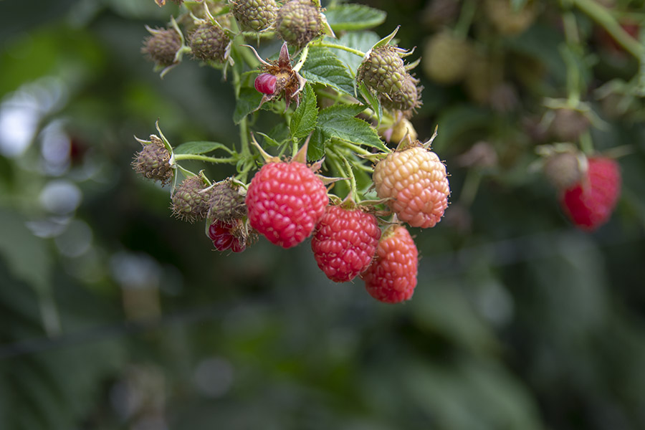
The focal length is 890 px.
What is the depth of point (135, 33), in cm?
45.7
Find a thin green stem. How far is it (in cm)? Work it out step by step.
Position in the image: (205, 158)
Endpoints: (174, 156), (236, 160)
Span in pixels = sqrt((236 - 174)^2 + (160 - 156)^2) = 62 px
Actual span ≈ 1.7 cm
Distance from the camera = focal length * actual span / span in pixels = 890 * 1.7 / 62 = 24.4 cm
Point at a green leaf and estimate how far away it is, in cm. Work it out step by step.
Position in the image: (348, 127)
Endpoints: (319, 112), (388, 150)
Span in pixels = sqrt((388 - 319)^2 + (150 - 112)^2) = 79 px
Actual span ≈ 2.0 cm
Distance from the camera = focal length * actual span / span in pixels = 890 * 2.0 / 79 = 22.5 cm
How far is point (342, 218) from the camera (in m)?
0.236
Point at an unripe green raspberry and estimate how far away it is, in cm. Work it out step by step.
Position in the image: (446, 58)
Endpoints: (440, 83), (451, 34)
Span in pixels = sqrt((451 - 440)^2 + (83 - 34)^2) = 50 px
Actual span ≈ 2.0 cm
Distance from the camera = focal length * actual span / span in pixels = 890 * 2.0 / 50 = 35.6 cm
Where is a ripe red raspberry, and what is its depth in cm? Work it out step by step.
Position in the image: (286, 202)
Endpoints: (281, 246), (290, 162)
Span in pixels = sqrt((290 - 281)^2 + (246 - 162)^2) = 84 px
Actual span ≈ 2.1 cm
Distance from the camera = focal length * actual span / span in pixels = 890 * 2.1 / 84 = 22.2 cm
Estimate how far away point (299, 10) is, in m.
0.222
